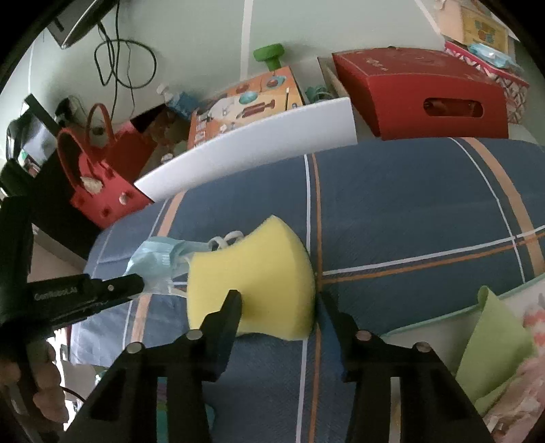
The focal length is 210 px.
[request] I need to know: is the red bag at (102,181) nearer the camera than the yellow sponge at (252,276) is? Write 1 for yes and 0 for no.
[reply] 0
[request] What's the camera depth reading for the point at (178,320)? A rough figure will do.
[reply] 183 millimetres
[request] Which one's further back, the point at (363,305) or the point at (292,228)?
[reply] the point at (292,228)
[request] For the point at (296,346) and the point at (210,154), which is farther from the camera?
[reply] the point at (210,154)
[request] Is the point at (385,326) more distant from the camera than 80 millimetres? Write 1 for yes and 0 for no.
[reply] 1
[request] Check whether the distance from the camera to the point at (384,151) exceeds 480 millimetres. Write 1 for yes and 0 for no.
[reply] 0
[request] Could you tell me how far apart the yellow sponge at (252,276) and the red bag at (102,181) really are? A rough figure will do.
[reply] 469 millimetres
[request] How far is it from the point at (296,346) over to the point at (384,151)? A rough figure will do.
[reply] 210 millimetres
